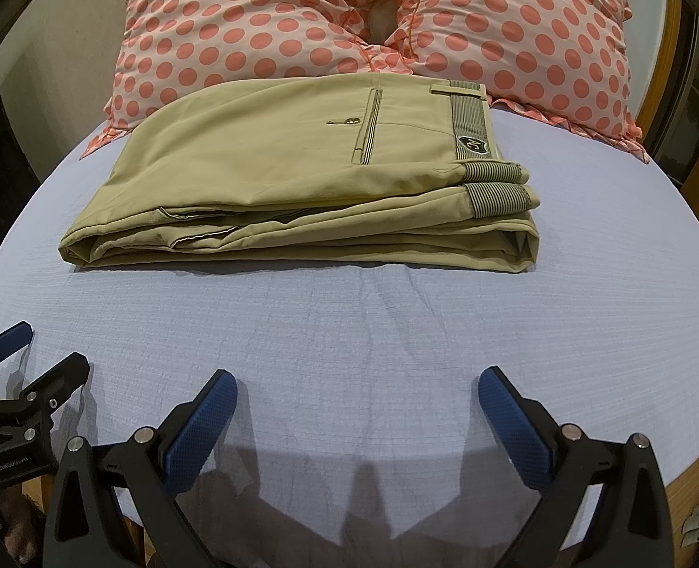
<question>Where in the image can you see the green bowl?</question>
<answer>not in view</answer>
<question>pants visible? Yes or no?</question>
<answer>yes</answer>
